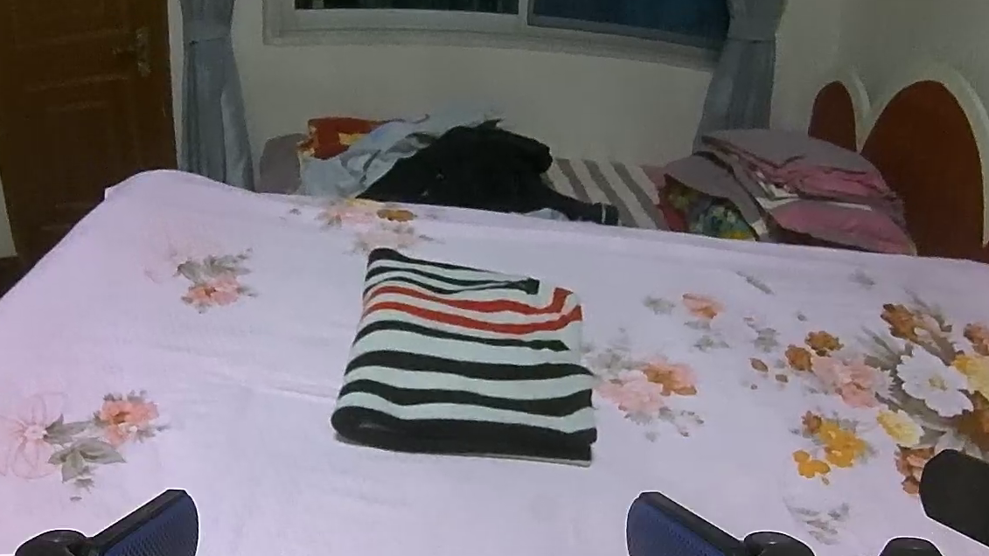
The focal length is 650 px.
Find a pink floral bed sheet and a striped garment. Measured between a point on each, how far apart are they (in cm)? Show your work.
Pink floral bed sheet: pixel (782, 388), depth ≈ 63.4 cm
Striped garment: pixel (466, 360), depth ≈ 60.1 cm
Difference in the image plane ≈ 35.7 cm
Depth difference = 63.4 - 60.1 = 3.3 cm
Straight-line distance = √(difference in the image plane² + depth difference²) = √(35.7² + 3.3²) = 35.9 cm
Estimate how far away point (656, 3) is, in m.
1.987
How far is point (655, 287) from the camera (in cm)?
81.1
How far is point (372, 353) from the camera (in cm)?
59.9
